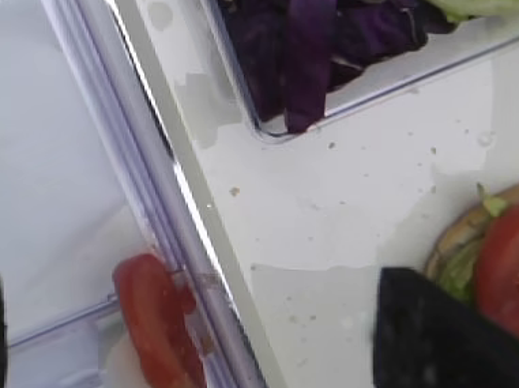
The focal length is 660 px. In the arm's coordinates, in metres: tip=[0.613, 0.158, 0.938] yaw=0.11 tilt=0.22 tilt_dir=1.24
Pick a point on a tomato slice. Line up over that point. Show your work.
Tomato slice: pixel (153, 304)
Going straight down, the gripper lands at: (149, 164)
Offset right in the picture ≈ -0.002 m
Offset up in the picture ≈ -0.038 m
Picture right, in the arm's axes = (cos(yaw), sin(yaw)) = (cos(0.11), sin(0.11)) = (0.994, 0.110)
Picture up, in the arm's axes = (-sin(yaw), cos(yaw)) = (-0.110, 0.994)
Move = offset right × picture right + offset up × picture up = -0.002 × (0.994, 0.110) + (-0.038) × (-0.110, 0.994) = (0.002, -0.038) m
Goal = tip + move = (0.613, 0.158) + (0.002, -0.038) = (0.615, 0.120) m
Length of the move = √(0.002² + (-0.038)²) = 0.038 m
Lined up before moving (within 0.02 m)? 0.038 ≥ 0.02, so no
